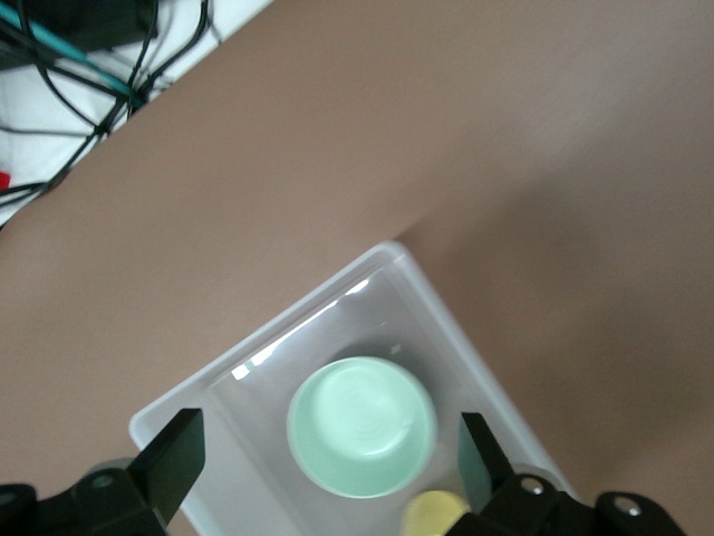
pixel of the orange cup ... Not in the image.
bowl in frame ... True.
